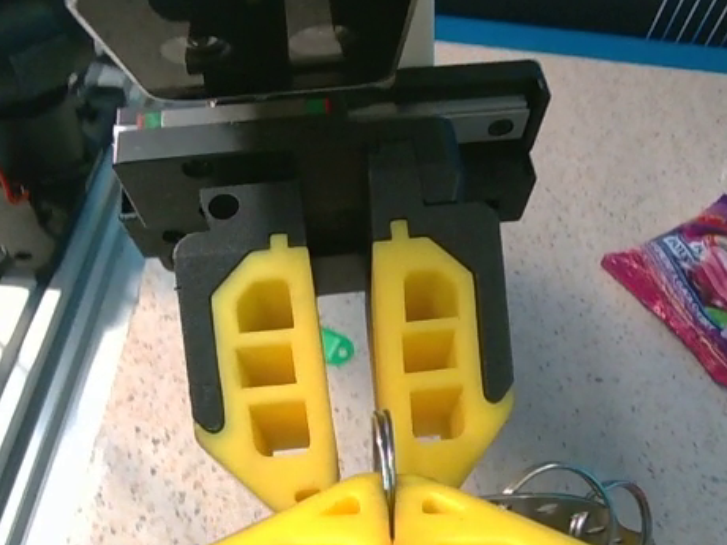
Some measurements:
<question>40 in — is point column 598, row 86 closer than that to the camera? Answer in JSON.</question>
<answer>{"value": true}</answer>
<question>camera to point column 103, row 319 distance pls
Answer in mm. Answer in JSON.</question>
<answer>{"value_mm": 388}</answer>
